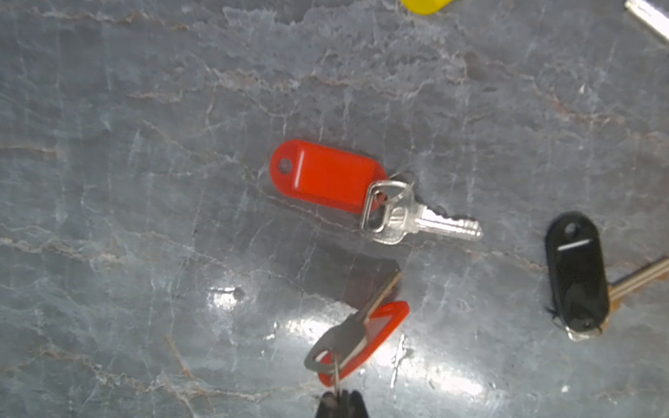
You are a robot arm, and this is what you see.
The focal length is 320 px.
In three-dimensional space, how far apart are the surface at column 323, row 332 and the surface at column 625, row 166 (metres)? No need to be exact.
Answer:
About 0.14 m.
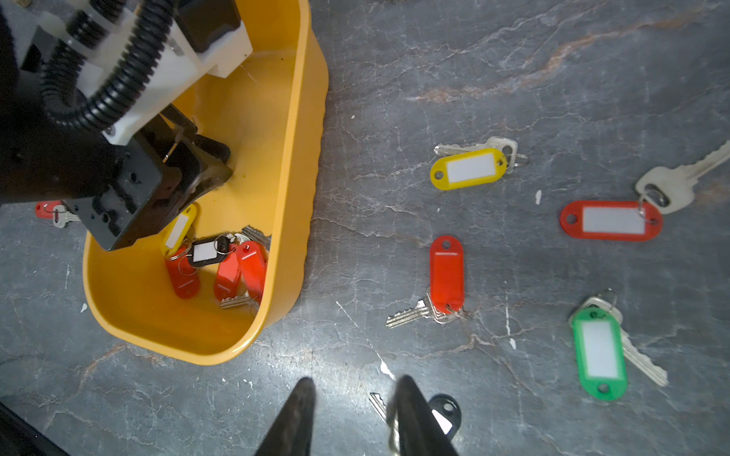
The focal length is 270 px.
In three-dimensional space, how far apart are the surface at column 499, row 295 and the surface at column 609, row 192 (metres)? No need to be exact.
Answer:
About 0.09 m.
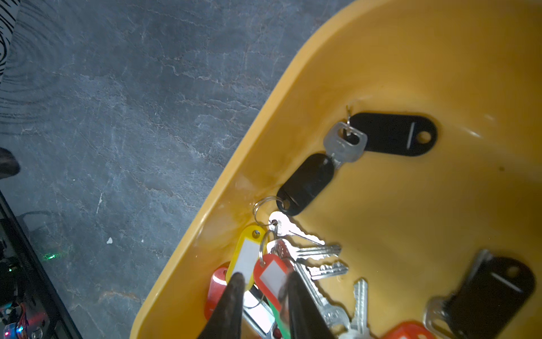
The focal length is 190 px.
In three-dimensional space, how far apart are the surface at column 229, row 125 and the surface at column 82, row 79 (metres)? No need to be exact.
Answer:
About 0.23 m.
